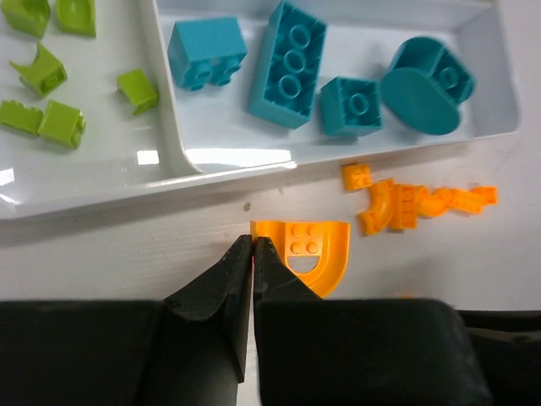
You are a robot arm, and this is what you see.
Q: Pick the nearer of the orange arch lego at pixel (317, 254) and pixel (367, 109).
A: orange arch lego at pixel (317, 254)
Q: Say which is nearer to the lens: pixel (439, 260) or the teal legos at pixel (291, 63).
A: teal legos at pixel (291, 63)
Q: Which is at a greater distance from the camera, pixel (342, 38) or pixel (99, 105)?
A: pixel (342, 38)
Q: Is pixel (38, 92) nearer than 2.6 in to the camera or not?
A: no
